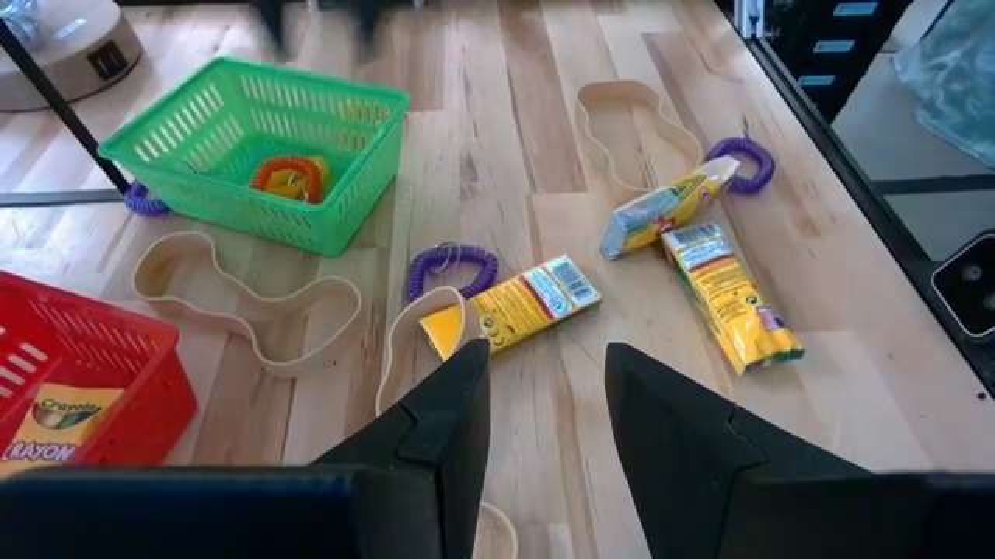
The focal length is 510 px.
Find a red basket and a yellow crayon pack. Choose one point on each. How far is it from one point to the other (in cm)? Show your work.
Red basket: pixel (78, 342), depth ≈ 25.1 cm
Yellow crayon pack: pixel (757, 342), depth ≈ 25.3 cm
Gap in the image plane ≈ 34.3 cm
Depth gap = 25.3 - 25.1 = 0.2 cm
Distance = √(gap in the image plane² + depth gap²) = √(34.3² + 0.2²) = 34.3 cm
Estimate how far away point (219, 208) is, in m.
0.30
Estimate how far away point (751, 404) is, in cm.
25.6
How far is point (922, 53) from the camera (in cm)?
196.1
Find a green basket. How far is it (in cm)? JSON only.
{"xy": [251, 111], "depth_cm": 37.0}
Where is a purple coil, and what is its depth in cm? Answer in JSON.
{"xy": [446, 255], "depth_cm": 30.9}
